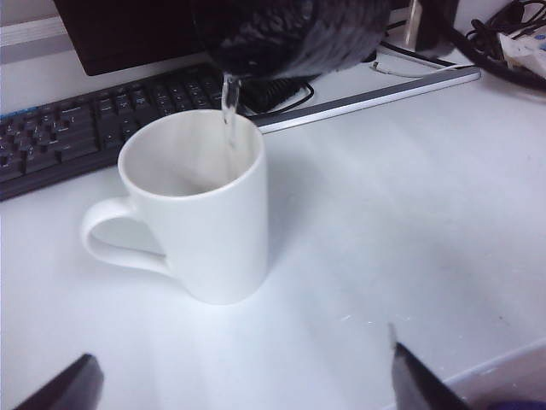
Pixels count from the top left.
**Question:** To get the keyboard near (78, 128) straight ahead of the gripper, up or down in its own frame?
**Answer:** Down

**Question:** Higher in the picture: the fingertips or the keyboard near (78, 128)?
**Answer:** The keyboard near (78, 128)

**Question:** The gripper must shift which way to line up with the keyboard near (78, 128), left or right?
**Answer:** Left

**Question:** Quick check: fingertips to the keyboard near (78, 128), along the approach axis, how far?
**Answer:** 339 millimeters

